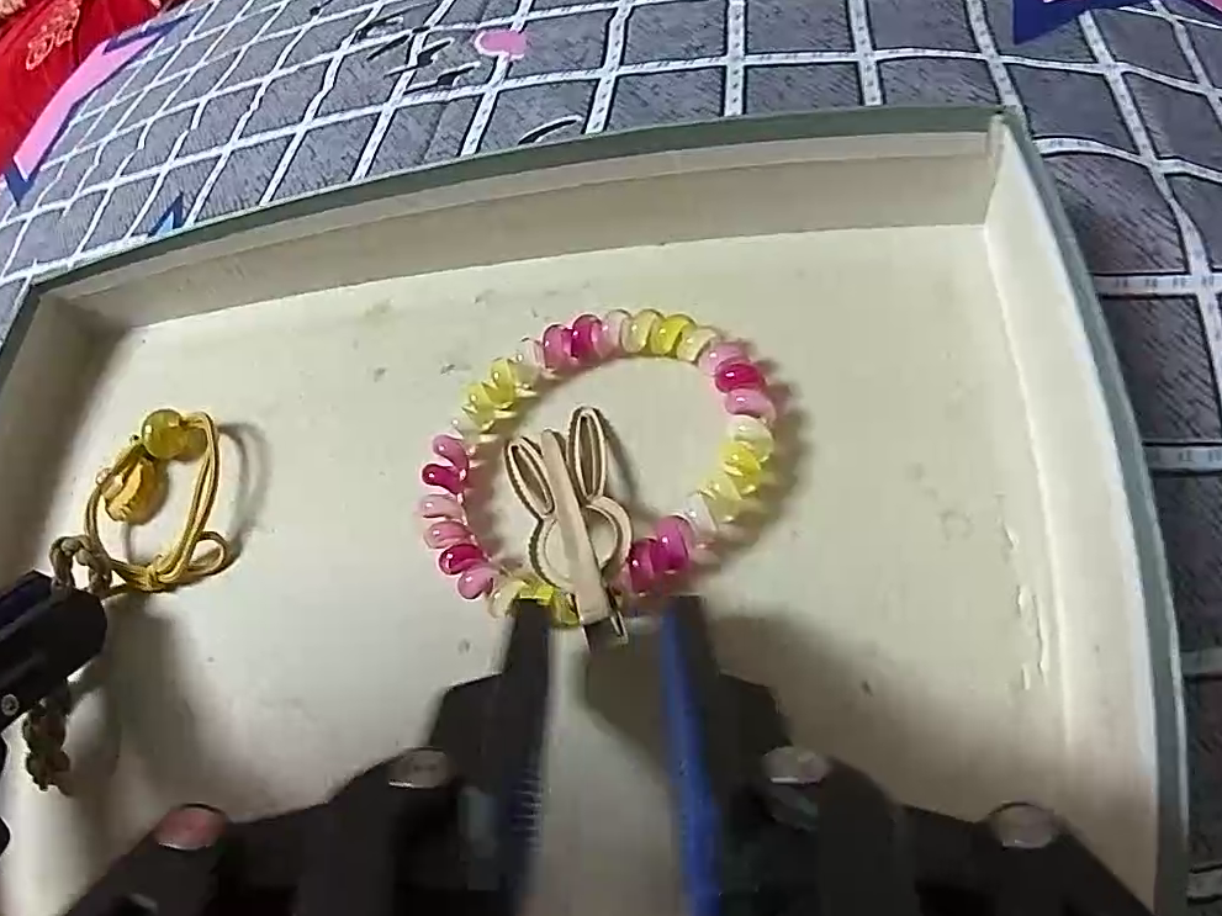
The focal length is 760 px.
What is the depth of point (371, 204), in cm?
17.0
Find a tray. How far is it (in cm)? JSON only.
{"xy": [952, 591], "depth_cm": 12.4}
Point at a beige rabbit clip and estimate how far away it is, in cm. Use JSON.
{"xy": [555, 474], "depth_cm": 14.9}
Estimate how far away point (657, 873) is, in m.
0.11
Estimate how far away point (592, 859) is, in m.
0.12
